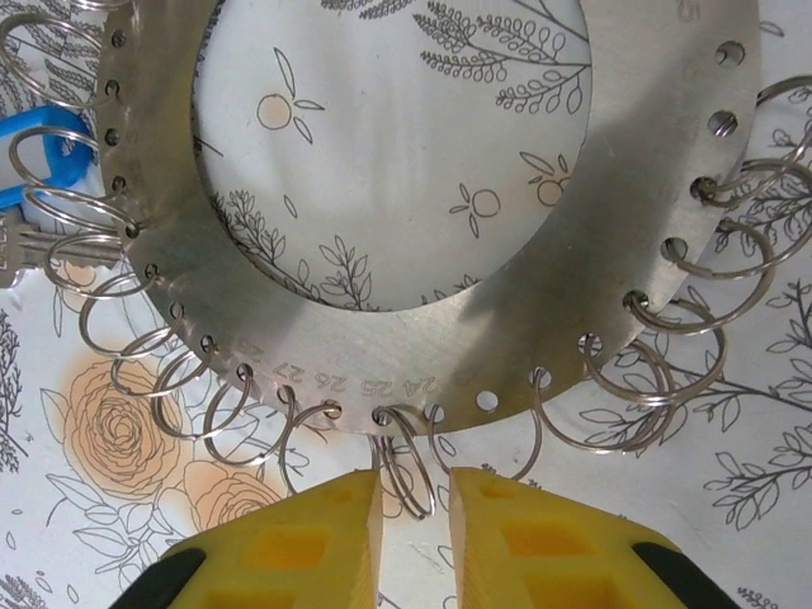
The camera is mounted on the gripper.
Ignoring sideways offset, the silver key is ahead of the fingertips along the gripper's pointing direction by 56 mm.
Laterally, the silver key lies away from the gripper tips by 103 mm left.
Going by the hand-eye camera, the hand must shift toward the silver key up.
